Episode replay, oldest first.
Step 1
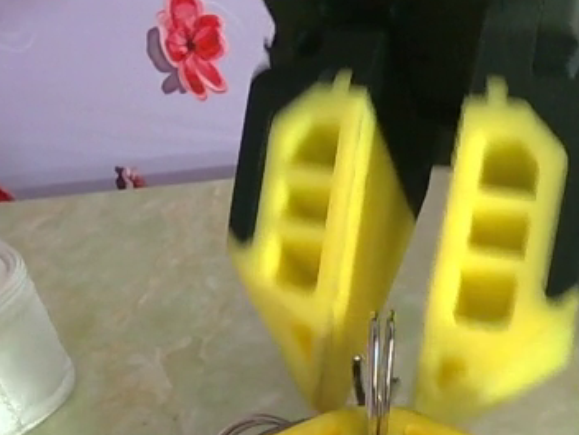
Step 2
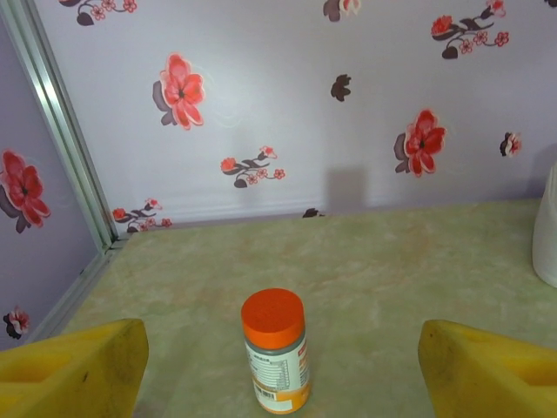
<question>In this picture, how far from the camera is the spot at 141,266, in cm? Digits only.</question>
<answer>54.5</answer>
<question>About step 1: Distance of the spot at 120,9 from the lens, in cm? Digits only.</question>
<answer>69.2</answer>
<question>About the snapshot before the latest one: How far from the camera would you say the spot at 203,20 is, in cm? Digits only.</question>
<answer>68.2</answer>
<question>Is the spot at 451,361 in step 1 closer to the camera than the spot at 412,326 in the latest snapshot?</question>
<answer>Yes</answer>
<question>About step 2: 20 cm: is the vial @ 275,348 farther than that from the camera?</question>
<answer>Yes</answer>
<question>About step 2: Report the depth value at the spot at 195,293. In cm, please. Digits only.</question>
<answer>47.4</answer>
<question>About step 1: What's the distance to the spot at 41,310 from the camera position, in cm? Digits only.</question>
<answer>42.8</answer>
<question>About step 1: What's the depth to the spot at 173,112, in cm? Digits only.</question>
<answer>73.9</answer>
